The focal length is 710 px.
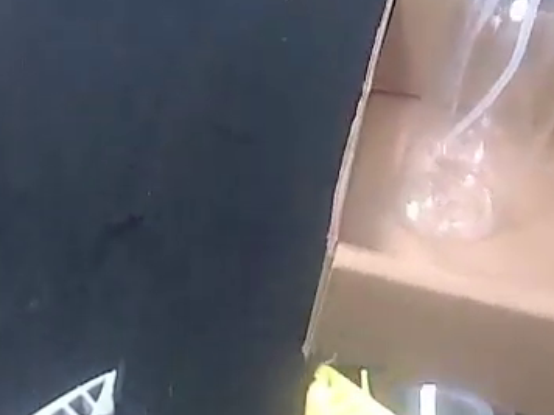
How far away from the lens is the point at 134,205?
0.855ft

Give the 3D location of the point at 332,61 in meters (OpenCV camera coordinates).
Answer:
(0.024, -0.066, 0.330)

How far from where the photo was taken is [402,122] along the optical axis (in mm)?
307

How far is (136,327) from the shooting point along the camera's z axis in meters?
0.23

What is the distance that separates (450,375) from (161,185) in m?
0.12

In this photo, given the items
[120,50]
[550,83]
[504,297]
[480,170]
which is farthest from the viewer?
[120,50]

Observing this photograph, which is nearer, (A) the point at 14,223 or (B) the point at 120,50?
(A) the point at 14,223

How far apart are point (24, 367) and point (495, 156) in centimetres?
17.8

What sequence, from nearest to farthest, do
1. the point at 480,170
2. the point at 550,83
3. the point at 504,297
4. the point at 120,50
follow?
1. the point at 504,297
2. the point at 550,83
3. the point at 480,170
4. the point at 120,50

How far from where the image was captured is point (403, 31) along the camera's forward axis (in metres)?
0.30

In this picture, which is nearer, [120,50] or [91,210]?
[91,210]

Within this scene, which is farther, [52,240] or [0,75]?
[0,75]

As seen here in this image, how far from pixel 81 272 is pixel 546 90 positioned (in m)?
0.16

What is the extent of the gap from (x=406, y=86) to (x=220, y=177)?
0.318ft

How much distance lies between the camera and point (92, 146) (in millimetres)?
279

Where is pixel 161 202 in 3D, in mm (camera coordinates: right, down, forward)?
(-43, -2, 263)

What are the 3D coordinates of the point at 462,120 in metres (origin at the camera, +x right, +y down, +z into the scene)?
(0.065, -0.030, 0.263)

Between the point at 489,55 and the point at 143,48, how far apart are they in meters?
0.15

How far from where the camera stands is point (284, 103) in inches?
12.11

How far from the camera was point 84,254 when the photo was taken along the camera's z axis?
0.24 meters

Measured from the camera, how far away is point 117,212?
0.846 feet

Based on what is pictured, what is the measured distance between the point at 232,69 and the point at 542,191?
0.14m

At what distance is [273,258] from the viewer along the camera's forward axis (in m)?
0.25
